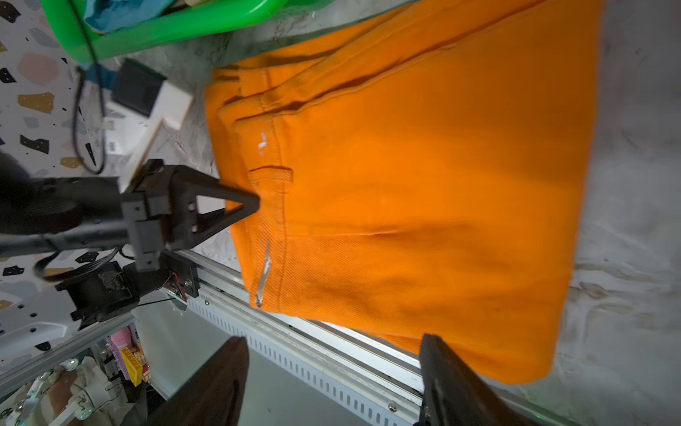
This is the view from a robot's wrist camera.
point x=415, y=103–point x=115, y=239 distance (m): 0.266
camera range to point x=280, y=156 (m): 0.229
estimated 3D distance, point x=280, y=156 to point x=332, y=73 (m): 0.083
point x=109, y=192 ↔ point x=552, y=292 distance (m): 0.343
point x=415, y=103 camera depth (m): 0.170
distance from camera to point x=333, y=140 (m): 0.202
